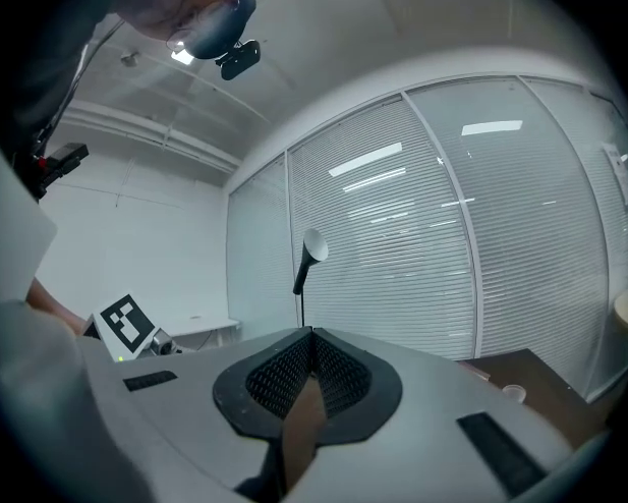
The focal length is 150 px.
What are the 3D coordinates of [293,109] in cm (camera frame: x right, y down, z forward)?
(-20.9, -145.6, 124.1)

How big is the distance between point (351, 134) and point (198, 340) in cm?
222.3

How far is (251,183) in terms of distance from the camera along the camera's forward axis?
1.485 m

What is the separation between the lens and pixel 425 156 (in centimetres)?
63.2

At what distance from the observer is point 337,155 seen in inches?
36.85

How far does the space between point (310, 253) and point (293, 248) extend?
490 millimetres

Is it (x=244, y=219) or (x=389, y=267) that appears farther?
(x=244, y=219)

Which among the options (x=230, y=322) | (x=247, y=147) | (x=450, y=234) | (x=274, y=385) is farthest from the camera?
(x=247, y=147)

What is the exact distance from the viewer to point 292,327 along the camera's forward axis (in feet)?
3.370

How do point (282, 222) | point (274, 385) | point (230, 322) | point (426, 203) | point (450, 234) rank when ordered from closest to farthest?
1. point (274, 385)
2. point (450, 234)
3. point (426, 203)
4. point (282, 222)
5. point (230, 322)

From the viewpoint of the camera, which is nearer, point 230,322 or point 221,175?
point 230,322

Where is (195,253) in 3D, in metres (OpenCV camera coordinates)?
(-1.302, 0.016, 1.458)

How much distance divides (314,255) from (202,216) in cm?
170.9

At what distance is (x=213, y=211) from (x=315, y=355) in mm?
2123

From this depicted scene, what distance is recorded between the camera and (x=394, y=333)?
668 mm

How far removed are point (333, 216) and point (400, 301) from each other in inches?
23.78

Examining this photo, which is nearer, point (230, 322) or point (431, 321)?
point (431, 321)

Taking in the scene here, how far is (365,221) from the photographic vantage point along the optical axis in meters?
0.807

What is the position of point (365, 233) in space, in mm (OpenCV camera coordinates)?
(279, -96, 802)

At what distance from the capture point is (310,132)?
1047mm

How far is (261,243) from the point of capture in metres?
1.289

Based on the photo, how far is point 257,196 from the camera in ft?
4.593

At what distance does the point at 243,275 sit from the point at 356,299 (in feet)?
3.629
